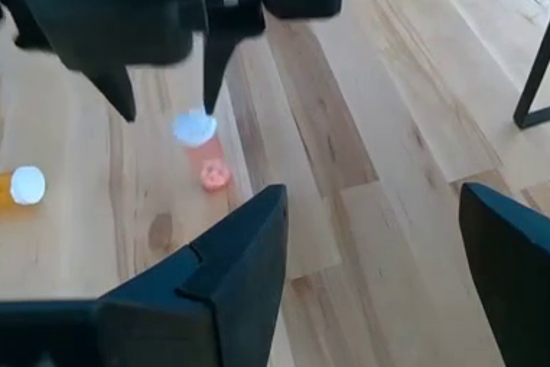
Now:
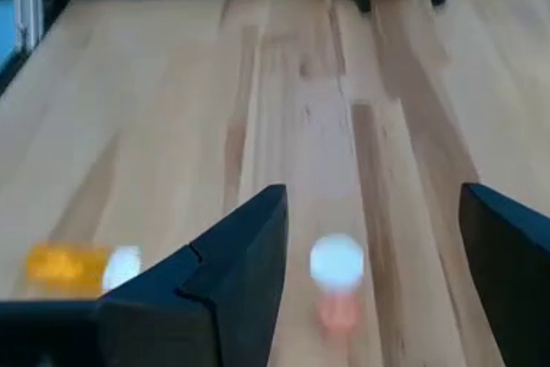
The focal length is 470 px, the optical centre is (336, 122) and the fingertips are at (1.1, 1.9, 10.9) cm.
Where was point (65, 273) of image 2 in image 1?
out of view
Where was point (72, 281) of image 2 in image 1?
out of view
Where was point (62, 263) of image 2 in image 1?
out of view
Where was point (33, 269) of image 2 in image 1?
out of view
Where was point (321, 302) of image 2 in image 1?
[197, 167]
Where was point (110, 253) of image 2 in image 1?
[12, 173]
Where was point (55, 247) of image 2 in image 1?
out of view
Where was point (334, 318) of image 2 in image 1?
[209, 176]
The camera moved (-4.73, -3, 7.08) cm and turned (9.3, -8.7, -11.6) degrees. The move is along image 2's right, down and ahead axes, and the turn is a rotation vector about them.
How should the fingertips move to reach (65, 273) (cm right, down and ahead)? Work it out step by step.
Match in image 1: out of view, so can't triangulate
Depth by eye ≈ 27.7 cm
Right of the camera ≈ -16.2 cm
Down from the camera ≈ 9.0 cm
From the fingertips = (right, down, depth) - fingertips = (-16.2, 9.0, 27.7) - (1.1, 1.9, 10.9) = (-17.3, 7.1, 16.8) cm
Would the fingertips close on that exact spot? no
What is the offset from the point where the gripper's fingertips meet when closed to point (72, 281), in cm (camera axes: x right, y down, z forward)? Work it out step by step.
Match in image 1: out of view, so can't triangulate
Depth by eye ≈ 27.8 cm
Right of the camera ≈ -15.8 cm
Down from the camera ≈ 9.5 cm
From the fingertips = (right, down, depth) - fingertips = (-15.8, 9.5, 27.8) - (1.1, 1.9, 10.9) = (-16.9, 7.6, 16.9) cm
Would the fingertips close on that exact spot? no
